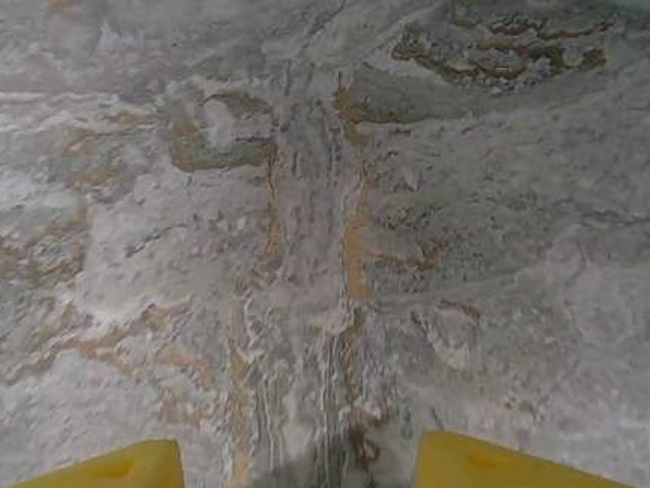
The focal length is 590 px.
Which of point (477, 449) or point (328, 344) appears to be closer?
point (477, 449)

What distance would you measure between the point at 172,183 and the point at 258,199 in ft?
0.069

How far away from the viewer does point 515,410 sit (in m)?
0.121

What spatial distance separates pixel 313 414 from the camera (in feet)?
0.420

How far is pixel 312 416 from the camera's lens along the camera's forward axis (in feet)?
0.420

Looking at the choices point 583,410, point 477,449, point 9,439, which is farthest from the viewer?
point 9,439

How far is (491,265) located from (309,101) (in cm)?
5.2

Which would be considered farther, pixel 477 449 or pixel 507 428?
pixel 507 428

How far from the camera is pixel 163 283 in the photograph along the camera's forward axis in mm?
135

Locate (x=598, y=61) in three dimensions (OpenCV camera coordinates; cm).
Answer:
(5.4, -3.6, 11.8)

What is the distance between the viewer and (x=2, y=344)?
0.466 ft

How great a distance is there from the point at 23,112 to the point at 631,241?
0.461ft

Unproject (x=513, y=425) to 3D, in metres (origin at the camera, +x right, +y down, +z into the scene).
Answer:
(0.038, 0.037, 0.121)

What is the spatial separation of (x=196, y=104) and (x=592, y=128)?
8.4cm

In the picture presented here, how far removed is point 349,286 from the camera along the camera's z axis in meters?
0.127

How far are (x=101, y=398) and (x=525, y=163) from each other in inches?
4.29

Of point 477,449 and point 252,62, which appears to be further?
point 252,62

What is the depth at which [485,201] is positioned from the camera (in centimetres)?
12.2

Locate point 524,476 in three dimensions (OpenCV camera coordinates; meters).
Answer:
(0.025, 0.030, 0.076)

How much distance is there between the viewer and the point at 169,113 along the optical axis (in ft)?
0.441

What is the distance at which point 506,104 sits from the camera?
0.398ft

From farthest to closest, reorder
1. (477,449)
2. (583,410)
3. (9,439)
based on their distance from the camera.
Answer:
(9,439) > (583,410) > (477,449)

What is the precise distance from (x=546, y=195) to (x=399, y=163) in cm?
3.0
